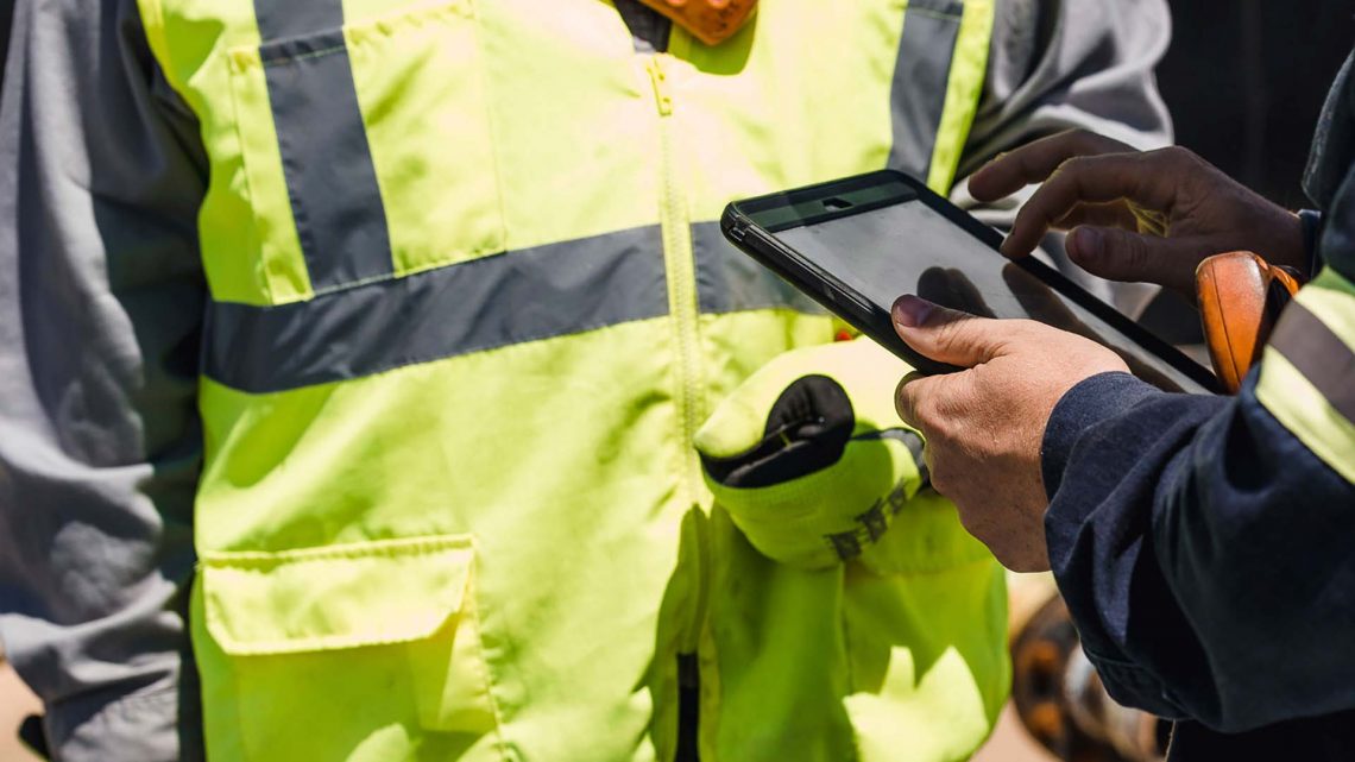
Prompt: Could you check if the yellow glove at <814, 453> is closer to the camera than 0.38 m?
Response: No

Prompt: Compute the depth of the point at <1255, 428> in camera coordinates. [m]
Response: 0.618

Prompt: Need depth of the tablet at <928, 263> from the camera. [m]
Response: 0.845

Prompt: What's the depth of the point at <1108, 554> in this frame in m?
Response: 0.665

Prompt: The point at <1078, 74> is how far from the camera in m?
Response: 0.970

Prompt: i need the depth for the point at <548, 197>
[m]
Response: 0.880

